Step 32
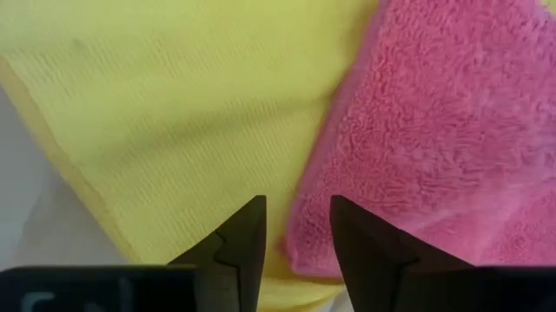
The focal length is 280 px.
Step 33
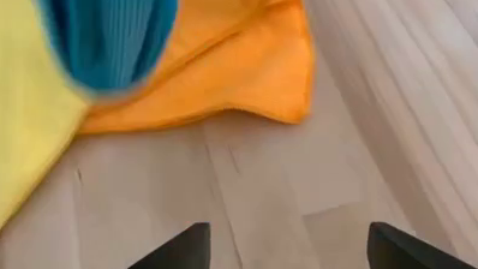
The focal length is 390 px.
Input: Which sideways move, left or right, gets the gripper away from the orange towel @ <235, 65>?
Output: right
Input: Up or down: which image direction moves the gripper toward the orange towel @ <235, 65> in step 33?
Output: up
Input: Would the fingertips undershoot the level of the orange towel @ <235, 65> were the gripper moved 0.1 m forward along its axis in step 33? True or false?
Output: true
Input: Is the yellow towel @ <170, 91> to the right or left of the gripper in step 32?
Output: left
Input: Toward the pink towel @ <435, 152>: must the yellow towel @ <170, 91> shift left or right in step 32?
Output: right
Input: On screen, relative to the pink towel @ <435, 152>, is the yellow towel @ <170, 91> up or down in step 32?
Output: up
